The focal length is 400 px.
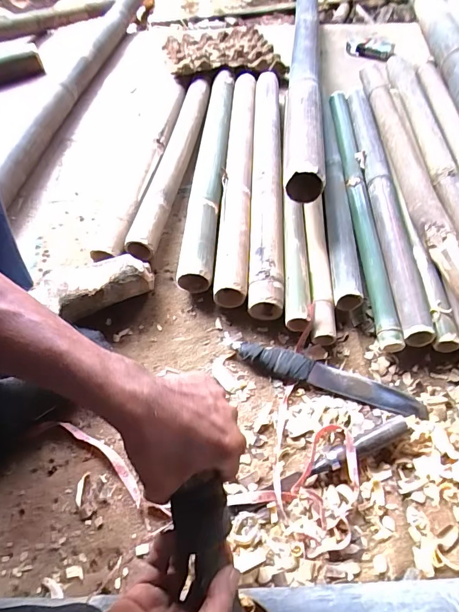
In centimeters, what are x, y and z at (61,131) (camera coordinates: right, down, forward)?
(-38.8, -40.3, 91.7)

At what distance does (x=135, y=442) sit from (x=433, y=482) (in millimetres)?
373

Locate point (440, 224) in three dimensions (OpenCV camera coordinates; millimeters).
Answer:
(314, -121, 589)

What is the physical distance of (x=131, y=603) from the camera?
12.53 inches

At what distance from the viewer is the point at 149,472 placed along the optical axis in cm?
30.5

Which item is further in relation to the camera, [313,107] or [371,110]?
[371,110]

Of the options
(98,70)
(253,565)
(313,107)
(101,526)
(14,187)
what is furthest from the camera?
(98,70)

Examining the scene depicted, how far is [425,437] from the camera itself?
0.50 m

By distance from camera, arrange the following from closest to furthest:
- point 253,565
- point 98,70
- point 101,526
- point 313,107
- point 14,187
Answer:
point 253,565 → point 101,526 → point 313,107 → point 14,187 → point 98,70

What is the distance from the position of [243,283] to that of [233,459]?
313 mm

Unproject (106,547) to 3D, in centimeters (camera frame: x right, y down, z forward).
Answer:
(-14.3, 28.1, 46.1)

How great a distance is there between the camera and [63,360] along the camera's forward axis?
0.902 ft

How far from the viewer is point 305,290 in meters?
0.58

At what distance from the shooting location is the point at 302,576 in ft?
1.41

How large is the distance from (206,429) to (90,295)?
0.35 m

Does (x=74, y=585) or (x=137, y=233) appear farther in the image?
(x=137, y=233)

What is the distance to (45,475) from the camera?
51.0 centimetres

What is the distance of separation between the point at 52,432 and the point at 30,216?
1.516ft

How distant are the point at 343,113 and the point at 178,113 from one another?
0.36 metres

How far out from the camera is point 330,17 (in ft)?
5.22

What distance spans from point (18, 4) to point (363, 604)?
244.8cm

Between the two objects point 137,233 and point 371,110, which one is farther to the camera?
point 371,110

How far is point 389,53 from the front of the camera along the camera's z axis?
0.99 metres
